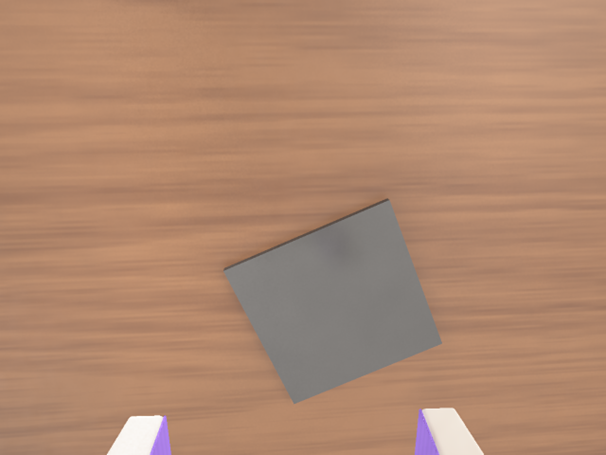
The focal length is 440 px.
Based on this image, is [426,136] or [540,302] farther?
[540,302]

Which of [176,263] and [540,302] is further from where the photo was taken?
[540,302]

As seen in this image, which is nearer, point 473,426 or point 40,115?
point 40,115

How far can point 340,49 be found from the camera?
0.163 m

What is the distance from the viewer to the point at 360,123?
6.77 inches

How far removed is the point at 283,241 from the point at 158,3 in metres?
0.099

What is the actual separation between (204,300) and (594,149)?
177 mm

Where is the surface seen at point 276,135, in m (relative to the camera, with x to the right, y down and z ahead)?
(-0.010, -0.036, 0.171)

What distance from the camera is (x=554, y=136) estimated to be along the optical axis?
0.590 feet

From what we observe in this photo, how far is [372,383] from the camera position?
0.689 feet

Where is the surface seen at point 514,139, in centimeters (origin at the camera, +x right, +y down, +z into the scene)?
(8.7, -3.6, 17.9)

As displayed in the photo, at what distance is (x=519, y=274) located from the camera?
0.650 feet

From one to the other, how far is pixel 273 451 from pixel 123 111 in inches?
6.78

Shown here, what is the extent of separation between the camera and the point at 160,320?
7.51 inches

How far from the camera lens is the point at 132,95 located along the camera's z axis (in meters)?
0.162

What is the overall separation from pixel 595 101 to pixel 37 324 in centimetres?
24.9

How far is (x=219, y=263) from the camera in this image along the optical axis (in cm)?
18.5
